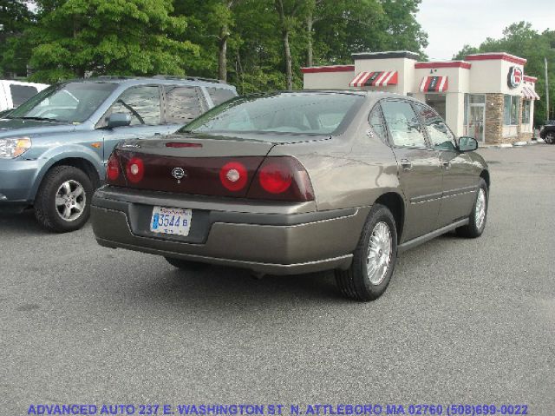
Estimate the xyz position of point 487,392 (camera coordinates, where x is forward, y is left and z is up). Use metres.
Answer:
(3.03, -1.02, -0.89)

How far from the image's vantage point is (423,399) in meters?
2.96

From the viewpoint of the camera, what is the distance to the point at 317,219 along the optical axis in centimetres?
389

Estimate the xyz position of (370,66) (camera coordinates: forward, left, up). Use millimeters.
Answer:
(35719, -5306, 8046)

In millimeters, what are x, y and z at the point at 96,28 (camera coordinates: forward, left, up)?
(20188, 5817, 5775)

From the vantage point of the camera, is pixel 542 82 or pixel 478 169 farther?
pixel 542 82

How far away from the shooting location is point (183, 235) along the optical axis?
4012 millimetres

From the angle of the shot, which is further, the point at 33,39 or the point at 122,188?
the point at 33,39

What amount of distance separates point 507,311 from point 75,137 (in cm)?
500

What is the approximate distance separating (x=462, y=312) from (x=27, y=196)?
4.69 metres

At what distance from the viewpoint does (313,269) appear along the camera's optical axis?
157 inches

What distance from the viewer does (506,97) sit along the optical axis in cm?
3697

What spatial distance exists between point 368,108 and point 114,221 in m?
2.07

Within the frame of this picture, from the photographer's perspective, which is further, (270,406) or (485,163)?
(485,163)

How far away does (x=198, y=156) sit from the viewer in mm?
4086

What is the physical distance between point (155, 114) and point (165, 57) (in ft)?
45.3

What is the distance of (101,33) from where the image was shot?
819 inches

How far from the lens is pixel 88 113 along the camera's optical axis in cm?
743

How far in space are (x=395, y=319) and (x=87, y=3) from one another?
706 inches

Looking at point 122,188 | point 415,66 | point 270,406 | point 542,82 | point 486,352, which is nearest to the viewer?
point 270,406

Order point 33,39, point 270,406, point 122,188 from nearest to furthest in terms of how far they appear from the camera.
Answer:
1. point 270,406
2. point 122,188
3. point 33,39

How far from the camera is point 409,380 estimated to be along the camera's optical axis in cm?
316

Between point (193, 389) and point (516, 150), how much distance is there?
1193 inches
